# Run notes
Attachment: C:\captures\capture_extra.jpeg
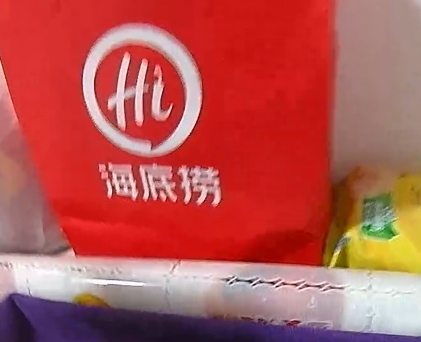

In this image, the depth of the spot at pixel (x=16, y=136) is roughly 13 in.
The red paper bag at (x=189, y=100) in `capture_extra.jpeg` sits 9 in from the camera.
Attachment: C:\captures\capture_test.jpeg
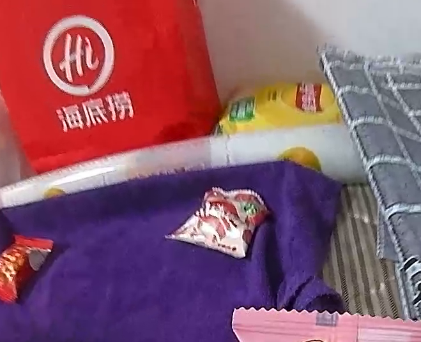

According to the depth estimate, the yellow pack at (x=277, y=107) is 16 in from the camera.
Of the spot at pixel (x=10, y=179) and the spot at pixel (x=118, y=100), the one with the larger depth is the spot at pixel (x=10, y=179).
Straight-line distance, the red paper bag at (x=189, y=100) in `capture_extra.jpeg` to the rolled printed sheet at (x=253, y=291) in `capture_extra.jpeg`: 5 in.
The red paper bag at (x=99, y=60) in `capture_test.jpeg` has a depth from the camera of 15 in.
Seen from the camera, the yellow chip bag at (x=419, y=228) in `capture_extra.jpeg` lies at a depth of 10 in.
